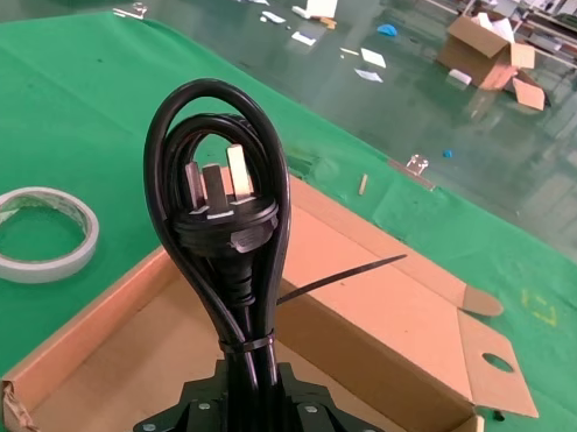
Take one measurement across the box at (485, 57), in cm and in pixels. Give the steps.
Actual size ~ 57.6 cm
Endpoints: (448, 39), (515, 72)
Apparent size = sqrt((515 - 448)**2 + (72 - 39)**2) = 75 px
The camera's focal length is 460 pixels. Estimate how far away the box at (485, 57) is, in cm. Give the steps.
Distance = focal length * actual size / apparent size = 460 * 57.6 / 75 = 353.3 cm
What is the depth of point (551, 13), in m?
5.164
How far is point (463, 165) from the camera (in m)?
2.760
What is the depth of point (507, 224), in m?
0.626
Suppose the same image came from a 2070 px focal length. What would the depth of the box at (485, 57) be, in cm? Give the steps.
Distance = focal length * actual size / apparent size = 2070 * 57.6 / 75 = 1589.8 cm
